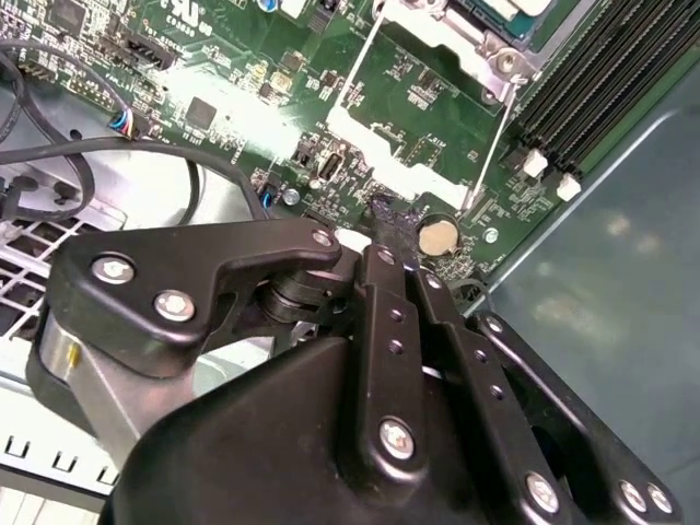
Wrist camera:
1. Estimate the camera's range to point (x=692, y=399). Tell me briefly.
The distance between the lens and point (x=692, y=399) is 23.7 cm.
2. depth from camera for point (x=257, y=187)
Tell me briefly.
The camera is separated from point (x=257, y=187) by 20.4 cm.
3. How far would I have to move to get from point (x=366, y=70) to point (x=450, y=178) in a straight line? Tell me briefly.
The straight-line distance between point (x=366, y=70) and point (x=450, y=178) is 6.2 cm.
